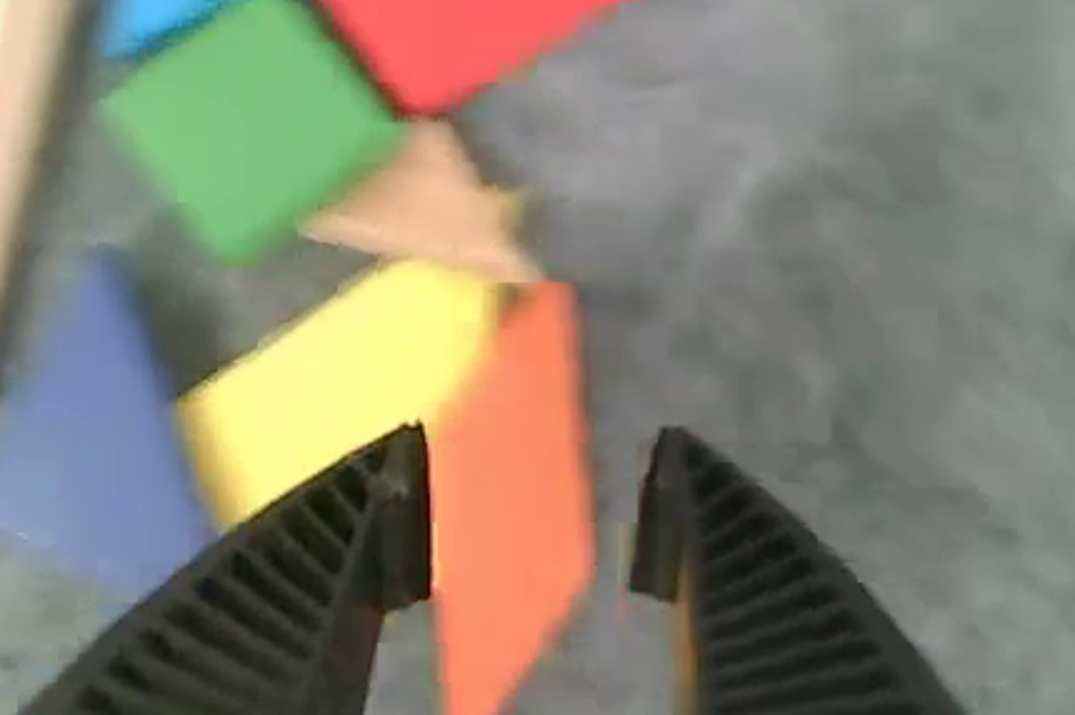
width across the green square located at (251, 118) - 1.4 inches
